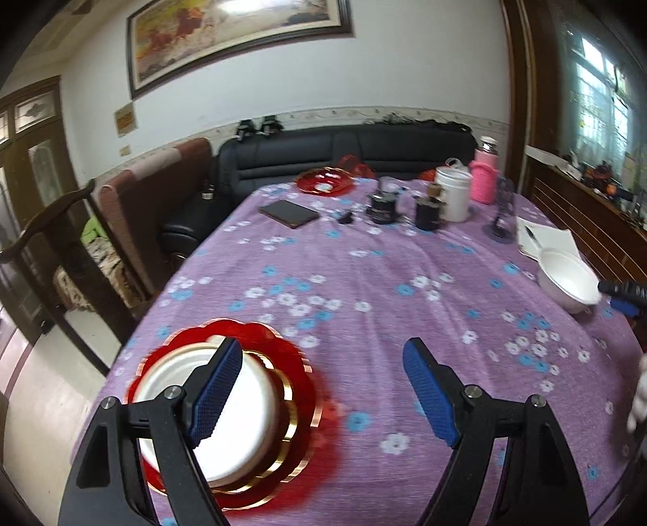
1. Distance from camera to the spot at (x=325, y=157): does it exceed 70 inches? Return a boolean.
false
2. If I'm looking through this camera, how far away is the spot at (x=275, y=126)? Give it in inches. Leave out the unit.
58.7
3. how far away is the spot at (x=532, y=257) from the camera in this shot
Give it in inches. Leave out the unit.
14.5
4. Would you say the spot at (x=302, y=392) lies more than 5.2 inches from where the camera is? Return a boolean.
true
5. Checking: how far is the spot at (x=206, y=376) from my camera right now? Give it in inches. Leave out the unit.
3.2
